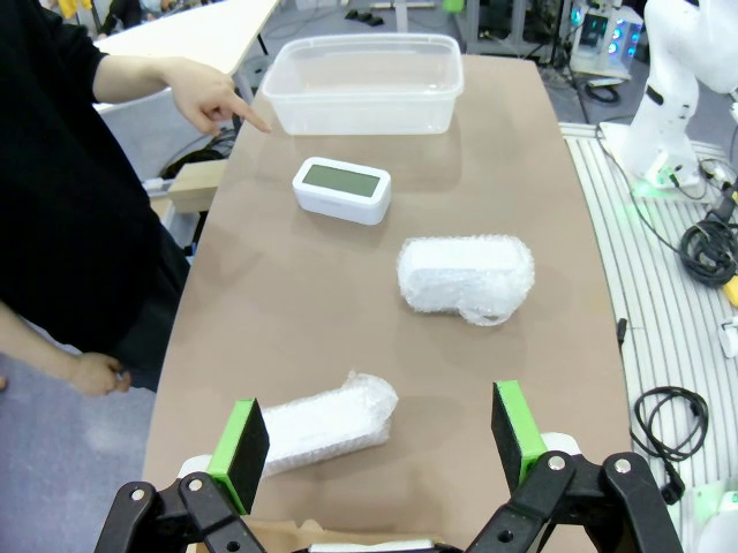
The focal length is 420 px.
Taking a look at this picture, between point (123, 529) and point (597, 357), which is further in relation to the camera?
point (597, 357)

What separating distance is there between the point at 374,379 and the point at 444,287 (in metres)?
0.13

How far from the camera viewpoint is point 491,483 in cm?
41.3

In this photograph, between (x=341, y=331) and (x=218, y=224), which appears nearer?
(x=341, y=331)

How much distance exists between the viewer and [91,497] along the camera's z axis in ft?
4.21

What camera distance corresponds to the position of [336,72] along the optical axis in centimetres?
76.1

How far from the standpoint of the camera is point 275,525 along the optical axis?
348mm

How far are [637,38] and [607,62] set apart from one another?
300 mm

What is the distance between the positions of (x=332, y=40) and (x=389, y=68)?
124mm

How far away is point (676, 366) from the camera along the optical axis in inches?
22.72

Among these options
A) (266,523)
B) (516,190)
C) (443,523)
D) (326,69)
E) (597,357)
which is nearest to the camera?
(266,523)

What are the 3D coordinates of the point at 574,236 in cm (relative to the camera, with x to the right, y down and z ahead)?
(29.7, -6.9, 56.4)

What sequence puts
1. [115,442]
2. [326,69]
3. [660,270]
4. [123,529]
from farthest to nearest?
[115,442], [326,69], [660,270], [123,529]

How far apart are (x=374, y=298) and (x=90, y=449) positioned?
1607 mm

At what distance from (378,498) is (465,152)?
534mm

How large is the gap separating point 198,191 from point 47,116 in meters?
1.25

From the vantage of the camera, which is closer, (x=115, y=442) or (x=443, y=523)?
(x=443, y=523)

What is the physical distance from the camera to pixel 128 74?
0.48m

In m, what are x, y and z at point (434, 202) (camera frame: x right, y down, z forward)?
(0.092, -0.121, 0.611)

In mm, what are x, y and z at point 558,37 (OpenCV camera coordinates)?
(1101, -1457, 2010)

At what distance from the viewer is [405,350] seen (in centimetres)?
50.0

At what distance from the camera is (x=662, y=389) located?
1.810ft

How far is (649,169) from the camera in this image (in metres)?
0.74
